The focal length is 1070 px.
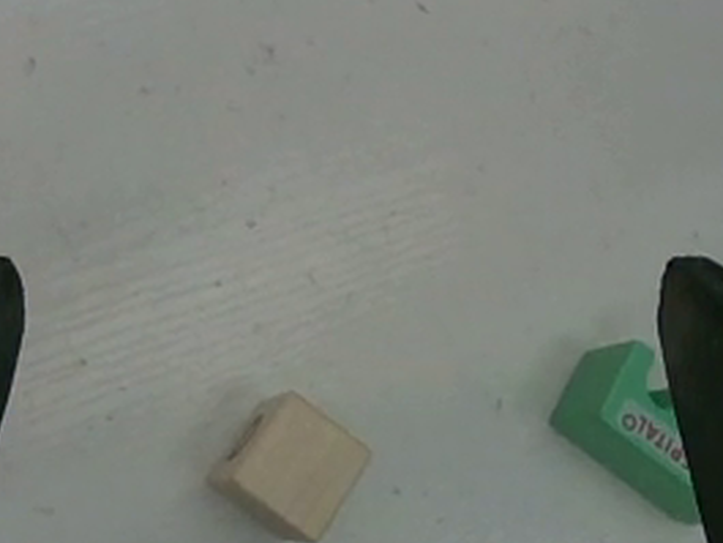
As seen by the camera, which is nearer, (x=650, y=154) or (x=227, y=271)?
(x=227, y=271)

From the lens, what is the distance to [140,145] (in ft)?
1.073

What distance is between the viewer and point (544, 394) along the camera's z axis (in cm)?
35.6

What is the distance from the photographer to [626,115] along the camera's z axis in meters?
0.388

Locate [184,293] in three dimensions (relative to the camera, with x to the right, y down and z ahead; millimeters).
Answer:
(-53, 6, 323)

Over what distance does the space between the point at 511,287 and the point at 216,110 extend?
0.374 ft

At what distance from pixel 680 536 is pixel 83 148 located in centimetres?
23.2

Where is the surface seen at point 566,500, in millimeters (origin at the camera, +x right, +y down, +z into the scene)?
(66, 73, 351)

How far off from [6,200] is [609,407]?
7.51 inches

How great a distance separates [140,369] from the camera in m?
0.315

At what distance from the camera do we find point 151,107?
0.330m

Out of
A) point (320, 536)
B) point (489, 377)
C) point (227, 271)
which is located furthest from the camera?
point (489, 377)

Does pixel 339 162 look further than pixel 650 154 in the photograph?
No

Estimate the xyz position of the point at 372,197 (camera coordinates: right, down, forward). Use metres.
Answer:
(0.004, -0.024, 0.348)

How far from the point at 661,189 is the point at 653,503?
111mm

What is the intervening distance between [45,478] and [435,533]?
0.383ft

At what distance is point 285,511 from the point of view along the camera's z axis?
29.2cm

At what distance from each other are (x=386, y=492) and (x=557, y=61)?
0.541 feet

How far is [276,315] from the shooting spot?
1.087 feet

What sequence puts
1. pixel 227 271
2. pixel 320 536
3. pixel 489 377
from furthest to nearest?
pixel 489 377, pixel 227 271, pixel 320 536

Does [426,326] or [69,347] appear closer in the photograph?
[69,347]

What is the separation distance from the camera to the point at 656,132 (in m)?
0.391

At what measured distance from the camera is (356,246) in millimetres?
344
